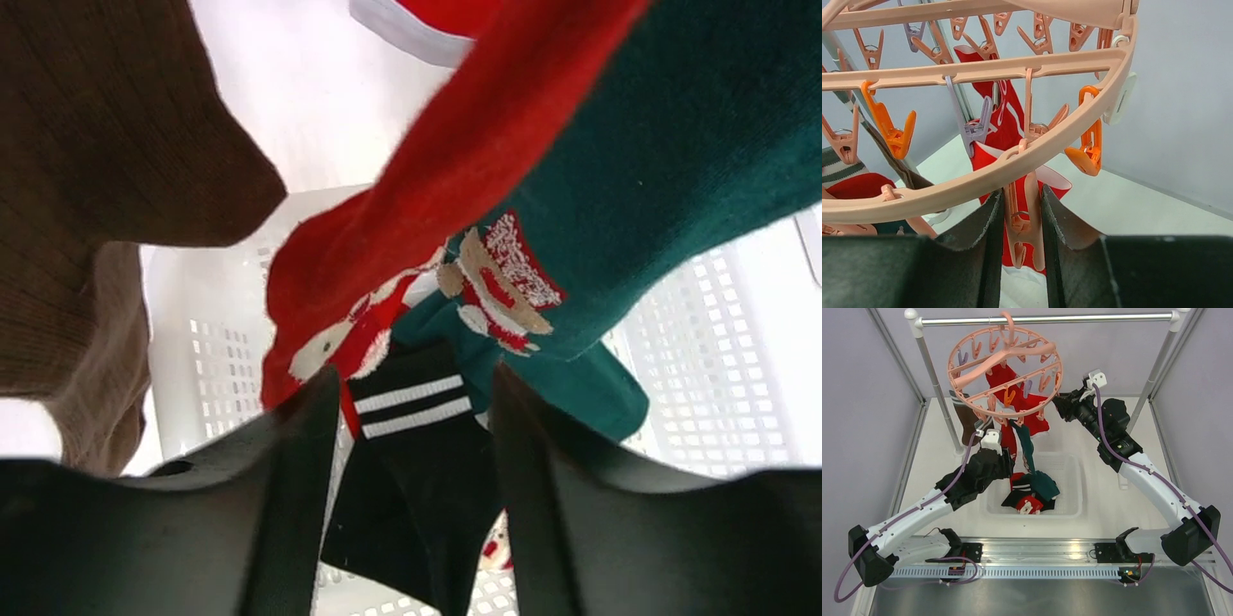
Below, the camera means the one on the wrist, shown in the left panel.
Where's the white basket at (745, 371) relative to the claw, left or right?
Right.

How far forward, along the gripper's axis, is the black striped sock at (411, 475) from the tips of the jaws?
~2.8cm.

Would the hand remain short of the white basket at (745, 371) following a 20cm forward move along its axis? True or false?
False.

